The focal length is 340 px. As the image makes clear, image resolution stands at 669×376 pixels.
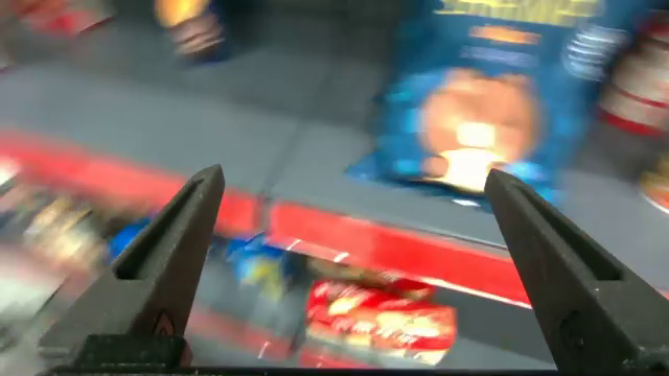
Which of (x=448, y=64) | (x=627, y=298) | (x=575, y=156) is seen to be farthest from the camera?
(x=575, y=156)

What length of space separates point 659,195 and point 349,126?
0.990 feet

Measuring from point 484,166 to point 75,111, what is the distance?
1.491 ft

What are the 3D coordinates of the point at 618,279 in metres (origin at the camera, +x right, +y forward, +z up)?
(0.065, 0.076, -0.021)

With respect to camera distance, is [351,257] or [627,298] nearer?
[627,298]

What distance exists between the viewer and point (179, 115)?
0.40m

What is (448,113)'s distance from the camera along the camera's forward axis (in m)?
0.28

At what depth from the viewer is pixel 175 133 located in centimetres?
38.2

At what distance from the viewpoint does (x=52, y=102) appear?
41.1cm

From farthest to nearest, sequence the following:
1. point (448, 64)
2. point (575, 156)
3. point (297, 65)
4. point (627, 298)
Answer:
point (297, 65) → point (575, 156) → point (448, 64) → point (627, 298)

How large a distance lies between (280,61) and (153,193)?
24.5 centimetres

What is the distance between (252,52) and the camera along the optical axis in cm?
48.4

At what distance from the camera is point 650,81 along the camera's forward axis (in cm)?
34.6

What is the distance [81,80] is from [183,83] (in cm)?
13.5

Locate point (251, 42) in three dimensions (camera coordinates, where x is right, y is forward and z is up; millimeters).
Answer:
(-119, 496, 212)

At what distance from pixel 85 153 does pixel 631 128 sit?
59.8 centimetres

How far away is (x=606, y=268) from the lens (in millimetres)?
79

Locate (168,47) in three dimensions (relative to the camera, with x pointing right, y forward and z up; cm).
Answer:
(-23.9, 49.3, 20.3)

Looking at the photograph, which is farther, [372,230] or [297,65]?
[297,65]

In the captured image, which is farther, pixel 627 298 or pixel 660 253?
pixel 660 253

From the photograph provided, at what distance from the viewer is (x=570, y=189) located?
0.33 metres

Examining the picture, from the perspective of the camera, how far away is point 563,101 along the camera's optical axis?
0.884 ft

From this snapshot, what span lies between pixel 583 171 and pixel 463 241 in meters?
0.16
